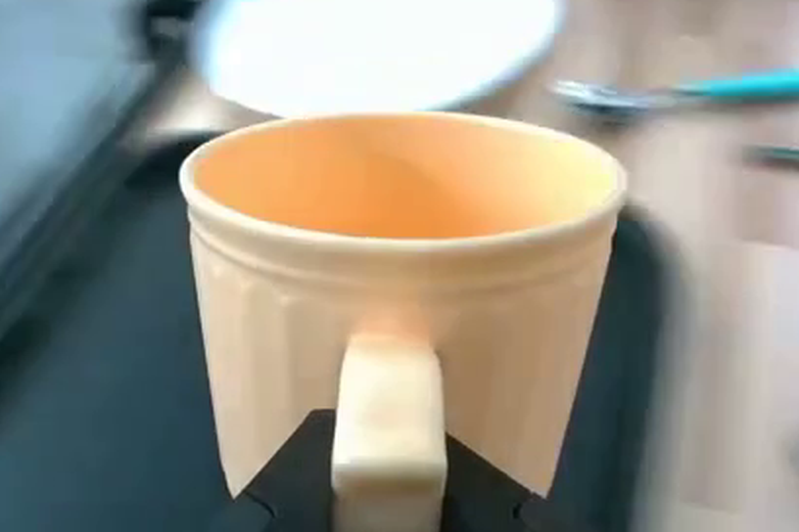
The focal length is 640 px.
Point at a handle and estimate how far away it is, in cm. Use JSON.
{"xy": [388, 470], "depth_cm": 7.5}
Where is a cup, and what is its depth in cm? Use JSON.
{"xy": [375, 292], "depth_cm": 9.6}
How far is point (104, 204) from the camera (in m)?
0.42
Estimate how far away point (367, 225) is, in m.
0.16
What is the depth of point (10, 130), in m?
2.06
